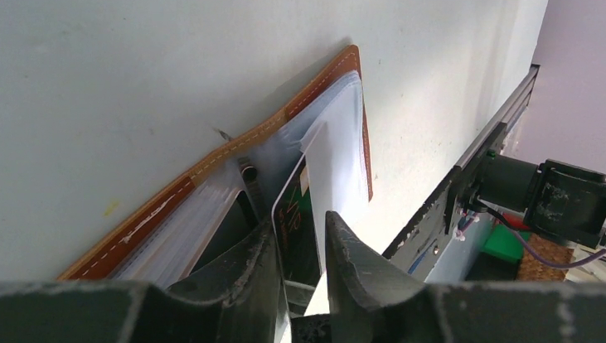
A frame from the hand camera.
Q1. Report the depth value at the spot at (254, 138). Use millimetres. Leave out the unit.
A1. 129

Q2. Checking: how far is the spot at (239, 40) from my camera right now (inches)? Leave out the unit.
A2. 4.6

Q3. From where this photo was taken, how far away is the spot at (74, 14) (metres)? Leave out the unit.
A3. 0.079

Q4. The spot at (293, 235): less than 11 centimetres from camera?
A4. No.

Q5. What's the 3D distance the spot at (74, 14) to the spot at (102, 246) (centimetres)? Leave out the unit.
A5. 6.0

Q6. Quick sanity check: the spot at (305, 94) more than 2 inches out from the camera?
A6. Yes.

